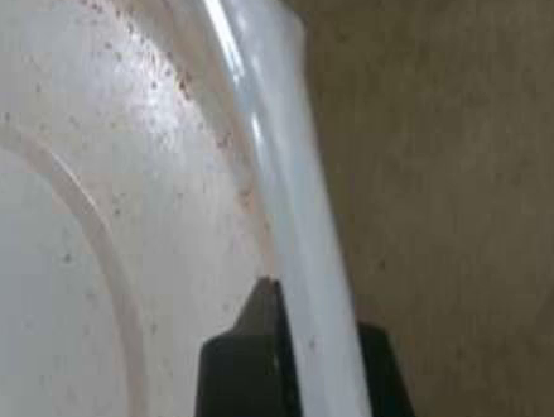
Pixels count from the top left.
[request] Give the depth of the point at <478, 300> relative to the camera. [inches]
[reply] ~26.8 in.
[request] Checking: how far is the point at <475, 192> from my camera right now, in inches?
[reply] ~26.6 in.
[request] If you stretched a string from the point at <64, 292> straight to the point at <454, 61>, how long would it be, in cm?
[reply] ~56.2 cm.
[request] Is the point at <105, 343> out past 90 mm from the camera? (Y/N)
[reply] Y.
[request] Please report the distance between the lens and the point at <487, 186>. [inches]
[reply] ~26.5 in.
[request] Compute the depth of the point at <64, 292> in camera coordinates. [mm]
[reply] ~183 mm.
